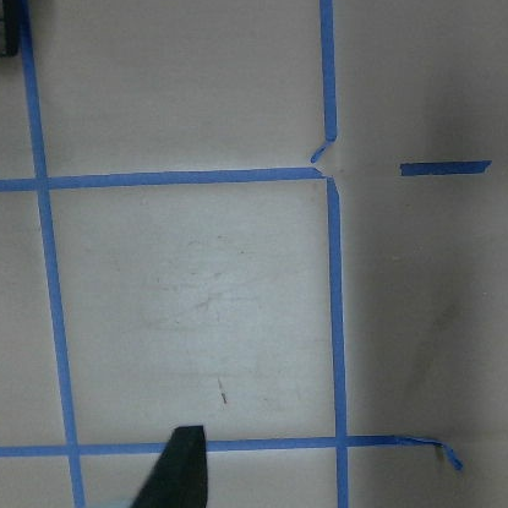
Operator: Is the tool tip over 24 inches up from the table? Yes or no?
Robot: no
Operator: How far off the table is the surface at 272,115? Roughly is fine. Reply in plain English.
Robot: Its height is 0 inches.
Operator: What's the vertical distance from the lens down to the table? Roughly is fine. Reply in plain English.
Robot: The camera is at 18 inches.
